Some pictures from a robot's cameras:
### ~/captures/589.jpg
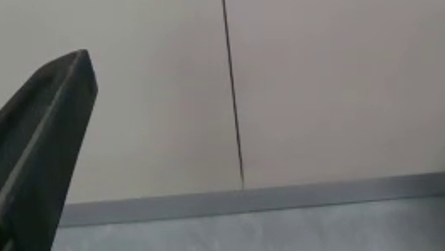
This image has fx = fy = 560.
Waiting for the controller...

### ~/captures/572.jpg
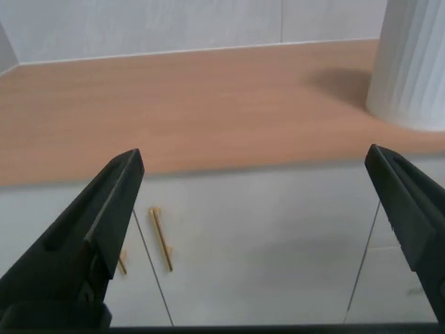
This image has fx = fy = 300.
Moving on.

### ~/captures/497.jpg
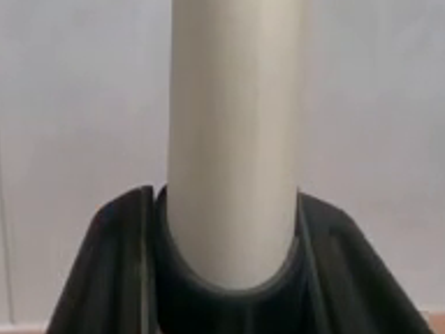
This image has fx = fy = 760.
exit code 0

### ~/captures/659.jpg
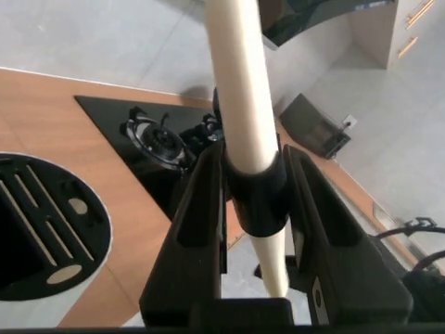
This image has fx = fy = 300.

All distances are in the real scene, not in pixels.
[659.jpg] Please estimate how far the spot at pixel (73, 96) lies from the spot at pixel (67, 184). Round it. Best guess: 55 cm.
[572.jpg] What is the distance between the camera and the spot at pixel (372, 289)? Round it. 66 cm.
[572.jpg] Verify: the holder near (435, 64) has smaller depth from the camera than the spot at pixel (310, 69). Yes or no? yes
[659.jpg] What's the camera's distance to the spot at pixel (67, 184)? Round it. Roughly 28 cm.
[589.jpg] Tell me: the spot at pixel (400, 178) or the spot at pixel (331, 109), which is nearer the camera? The spot at pixel (331, 109) is the nearer one.
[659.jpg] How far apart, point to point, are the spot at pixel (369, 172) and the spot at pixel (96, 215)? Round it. Just about 155 cm.
